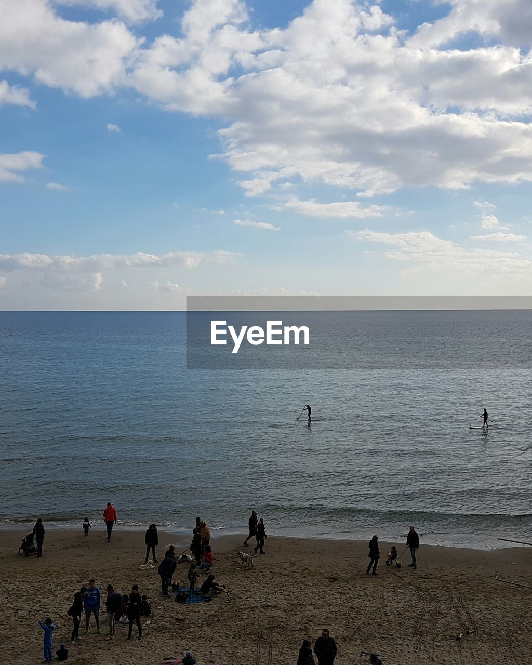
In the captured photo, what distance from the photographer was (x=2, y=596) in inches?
637

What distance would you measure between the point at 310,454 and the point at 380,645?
2259cm

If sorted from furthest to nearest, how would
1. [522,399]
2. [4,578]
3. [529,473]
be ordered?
[522,399] → [529,473] → [4,578]

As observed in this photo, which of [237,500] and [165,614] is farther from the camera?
[237,500]

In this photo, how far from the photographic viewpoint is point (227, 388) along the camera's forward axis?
216ft

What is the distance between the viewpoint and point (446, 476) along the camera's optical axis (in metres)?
31.4

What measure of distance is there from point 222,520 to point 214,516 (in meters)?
0.77

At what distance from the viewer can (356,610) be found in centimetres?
1549

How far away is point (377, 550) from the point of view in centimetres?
1841

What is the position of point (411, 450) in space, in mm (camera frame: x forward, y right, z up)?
(36688, 9858, -7996)

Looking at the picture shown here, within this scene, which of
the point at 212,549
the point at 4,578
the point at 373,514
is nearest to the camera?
the point at 4,578

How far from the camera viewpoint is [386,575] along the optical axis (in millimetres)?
18344

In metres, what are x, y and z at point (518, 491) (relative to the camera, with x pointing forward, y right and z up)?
(28.75, 13.40, -8.44)

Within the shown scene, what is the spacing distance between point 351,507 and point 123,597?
14.6 m

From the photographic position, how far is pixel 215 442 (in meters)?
39.4

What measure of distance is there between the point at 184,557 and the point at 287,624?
219 inches

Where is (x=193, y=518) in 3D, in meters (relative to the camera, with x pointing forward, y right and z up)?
(25.45, -3.43, -8.74)

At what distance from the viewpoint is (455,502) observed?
89.2 feet

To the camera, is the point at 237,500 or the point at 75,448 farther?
the point at 75,448

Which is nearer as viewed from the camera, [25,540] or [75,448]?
[25,540]

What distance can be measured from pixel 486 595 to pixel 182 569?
9781 millimetres

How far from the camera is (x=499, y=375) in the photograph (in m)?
75.0

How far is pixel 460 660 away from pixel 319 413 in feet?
122
